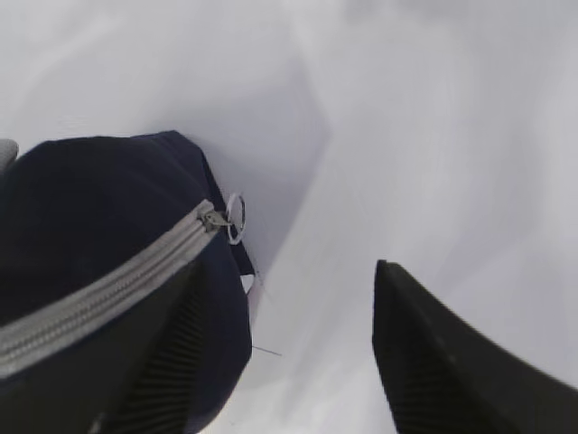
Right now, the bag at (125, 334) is 48 mm from the gripper tips.
